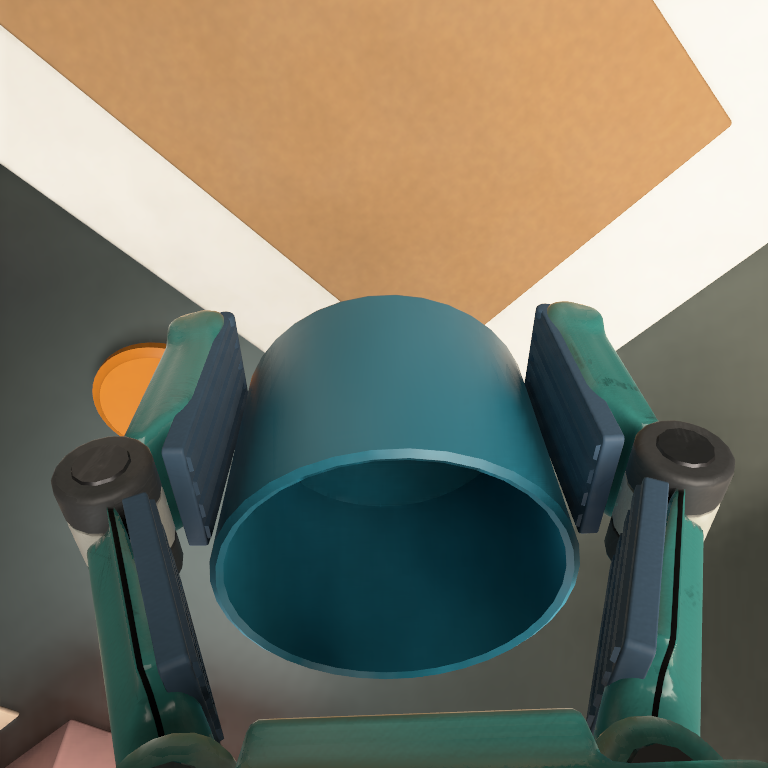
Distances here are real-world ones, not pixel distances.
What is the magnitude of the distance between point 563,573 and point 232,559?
6.3 centimetres

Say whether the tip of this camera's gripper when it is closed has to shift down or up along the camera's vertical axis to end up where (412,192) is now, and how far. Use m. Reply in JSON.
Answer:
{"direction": "up", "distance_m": 0.090}

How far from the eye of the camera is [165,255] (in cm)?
31.9

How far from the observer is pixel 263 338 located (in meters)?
0.350

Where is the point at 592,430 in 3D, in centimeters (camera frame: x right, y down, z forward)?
(3.5, 0.8, 10.8)

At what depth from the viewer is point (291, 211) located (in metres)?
0.305

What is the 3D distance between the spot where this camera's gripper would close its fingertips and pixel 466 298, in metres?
0.210

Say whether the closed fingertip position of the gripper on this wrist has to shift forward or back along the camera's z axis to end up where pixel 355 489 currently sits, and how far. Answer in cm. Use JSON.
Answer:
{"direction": "forward", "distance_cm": 3.5}

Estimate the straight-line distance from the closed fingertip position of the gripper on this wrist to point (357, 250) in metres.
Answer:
0.194

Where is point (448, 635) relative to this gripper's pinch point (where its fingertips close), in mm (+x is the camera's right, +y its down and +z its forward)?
(14, 57, 6)

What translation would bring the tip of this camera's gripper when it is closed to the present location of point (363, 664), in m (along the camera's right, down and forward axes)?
(-0.005, 0.062, 0.002)

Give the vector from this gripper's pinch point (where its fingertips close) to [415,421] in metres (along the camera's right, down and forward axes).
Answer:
(0.004, 0.007, -0.033)

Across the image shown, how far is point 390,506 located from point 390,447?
0.080m

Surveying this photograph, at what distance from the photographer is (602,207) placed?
1.014ft

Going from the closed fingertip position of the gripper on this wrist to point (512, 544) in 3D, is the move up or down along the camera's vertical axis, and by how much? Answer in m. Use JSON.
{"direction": "down", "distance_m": 0.037}

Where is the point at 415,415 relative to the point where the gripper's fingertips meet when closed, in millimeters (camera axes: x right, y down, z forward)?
(4, 6, -31)

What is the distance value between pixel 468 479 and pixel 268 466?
0.255ft

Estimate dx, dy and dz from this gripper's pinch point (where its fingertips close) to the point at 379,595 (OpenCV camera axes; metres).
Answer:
(-0.002, 0.051, 0.017)

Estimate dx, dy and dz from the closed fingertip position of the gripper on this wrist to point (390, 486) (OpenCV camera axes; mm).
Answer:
(1, 28, 35)

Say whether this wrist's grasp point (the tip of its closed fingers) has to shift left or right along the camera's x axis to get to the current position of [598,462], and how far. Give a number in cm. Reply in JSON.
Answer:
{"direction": "right", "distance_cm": 3.5}
